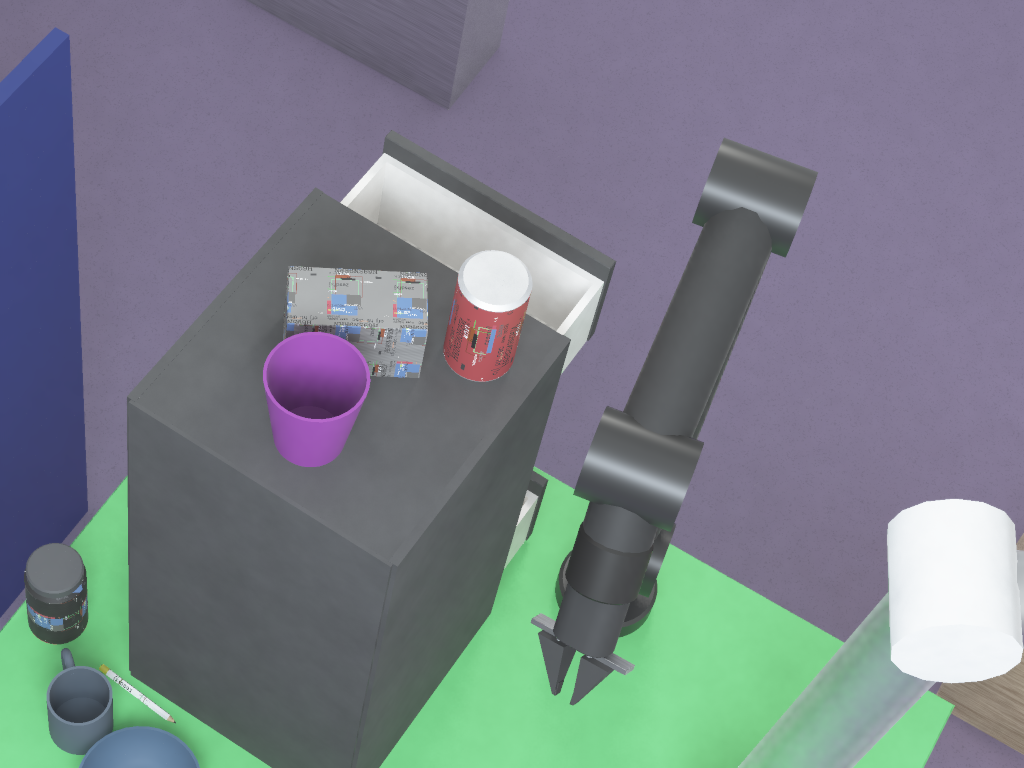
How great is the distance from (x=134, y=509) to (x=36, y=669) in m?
0.394

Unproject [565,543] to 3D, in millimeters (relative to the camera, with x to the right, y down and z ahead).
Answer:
(63, 187, 2618)

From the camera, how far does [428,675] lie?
7.857ft

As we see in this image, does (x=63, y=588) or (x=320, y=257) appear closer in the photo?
(x=320, y=257)

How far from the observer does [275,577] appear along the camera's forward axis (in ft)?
6.790

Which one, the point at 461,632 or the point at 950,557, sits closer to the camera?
the point at 950,557

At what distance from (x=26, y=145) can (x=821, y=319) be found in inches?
66.48

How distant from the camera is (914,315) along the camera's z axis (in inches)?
153.00

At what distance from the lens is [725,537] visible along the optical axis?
141.40 inches

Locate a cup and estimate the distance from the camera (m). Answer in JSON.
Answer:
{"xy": [314, 392], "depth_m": 1.984}

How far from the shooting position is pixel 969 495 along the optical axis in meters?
3.701

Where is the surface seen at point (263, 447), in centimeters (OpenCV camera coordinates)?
(-22.0, 5.6, 197.3)

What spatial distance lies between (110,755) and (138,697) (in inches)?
3.14

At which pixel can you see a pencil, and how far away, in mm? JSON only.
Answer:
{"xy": [136, 693], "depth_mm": 2434}

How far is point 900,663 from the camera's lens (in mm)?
1836

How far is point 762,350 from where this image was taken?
3801mm

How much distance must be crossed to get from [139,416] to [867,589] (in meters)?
1.852

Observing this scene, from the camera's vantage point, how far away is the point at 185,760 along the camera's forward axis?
2378mm

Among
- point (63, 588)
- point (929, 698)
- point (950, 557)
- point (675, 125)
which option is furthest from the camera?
point (675, 125)
